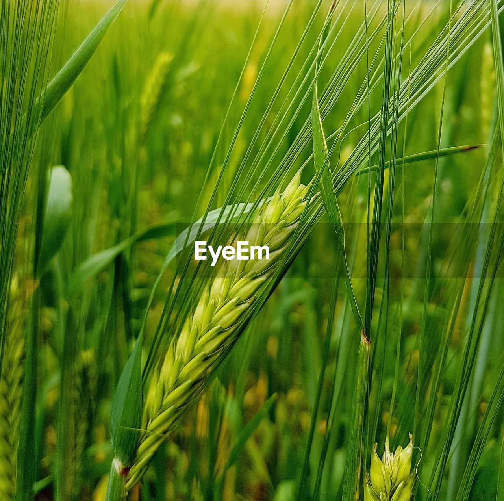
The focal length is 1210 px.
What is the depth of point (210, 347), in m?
0.30
